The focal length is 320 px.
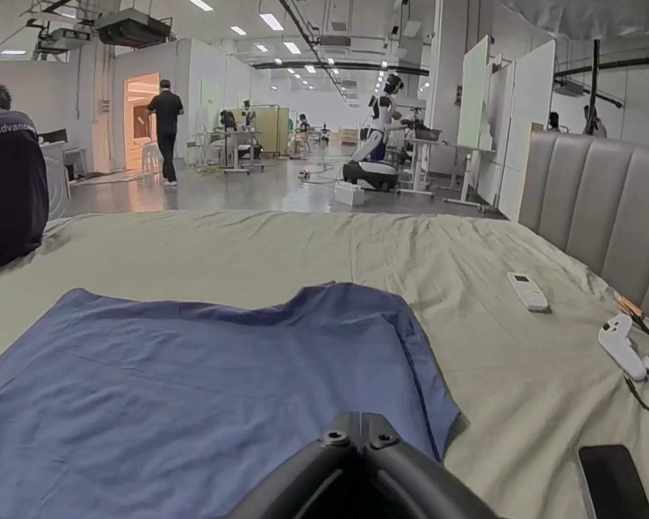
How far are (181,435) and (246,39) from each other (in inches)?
337.76

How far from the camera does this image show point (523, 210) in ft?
3.18

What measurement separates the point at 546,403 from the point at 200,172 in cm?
618.0

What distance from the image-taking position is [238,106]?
23.007ft

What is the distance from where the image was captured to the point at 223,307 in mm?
471

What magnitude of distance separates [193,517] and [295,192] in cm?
398.8

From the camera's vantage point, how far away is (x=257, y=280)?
59.0cm

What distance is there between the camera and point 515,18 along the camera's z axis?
15.378ft

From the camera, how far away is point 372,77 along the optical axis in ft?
21.55

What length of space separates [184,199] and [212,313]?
3877 mm

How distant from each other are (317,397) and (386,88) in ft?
14.07

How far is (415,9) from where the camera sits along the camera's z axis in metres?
5.48

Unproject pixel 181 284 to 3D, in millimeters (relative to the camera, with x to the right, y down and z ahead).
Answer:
(-270, 43, 571)

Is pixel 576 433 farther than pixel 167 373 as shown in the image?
No

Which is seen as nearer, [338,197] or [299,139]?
[338,197]

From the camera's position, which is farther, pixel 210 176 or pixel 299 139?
pixel 299 139

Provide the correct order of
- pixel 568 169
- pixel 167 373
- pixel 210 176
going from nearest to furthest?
pixel 167 373 < pixel 568 169 < pixel 210 176

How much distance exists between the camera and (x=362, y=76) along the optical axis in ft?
21.63

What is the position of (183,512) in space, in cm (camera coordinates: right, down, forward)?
(-12.4, 20.3, 19.5)

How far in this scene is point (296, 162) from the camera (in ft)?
21.20

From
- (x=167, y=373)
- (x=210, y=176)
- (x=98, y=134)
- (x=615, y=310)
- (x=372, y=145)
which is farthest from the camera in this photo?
(x=98, y=134)

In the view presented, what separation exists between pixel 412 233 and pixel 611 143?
597 millimetres

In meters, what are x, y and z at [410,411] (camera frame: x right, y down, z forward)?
(0.084, 0.152, 0.290)
